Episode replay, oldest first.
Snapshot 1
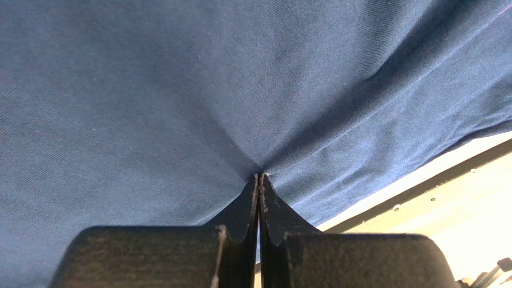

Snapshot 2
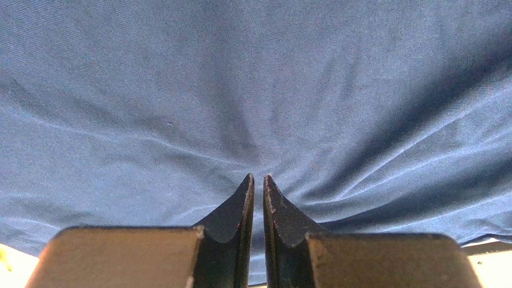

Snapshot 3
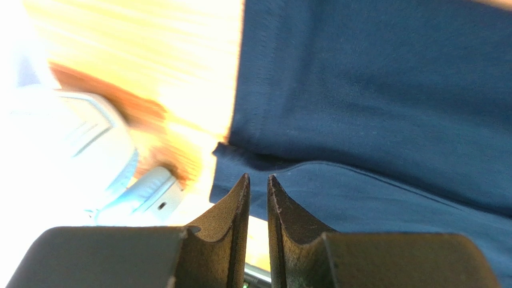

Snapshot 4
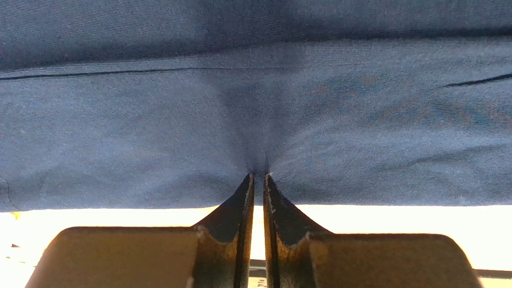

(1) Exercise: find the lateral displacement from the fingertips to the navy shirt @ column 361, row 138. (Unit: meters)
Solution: Estimate: 0.046 meters to the right.
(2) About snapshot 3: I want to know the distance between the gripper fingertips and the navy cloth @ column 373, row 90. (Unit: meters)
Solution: Approximately 0.085 meters.
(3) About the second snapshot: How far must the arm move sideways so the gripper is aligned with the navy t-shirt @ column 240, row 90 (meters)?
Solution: About 0.009 meters to the left.
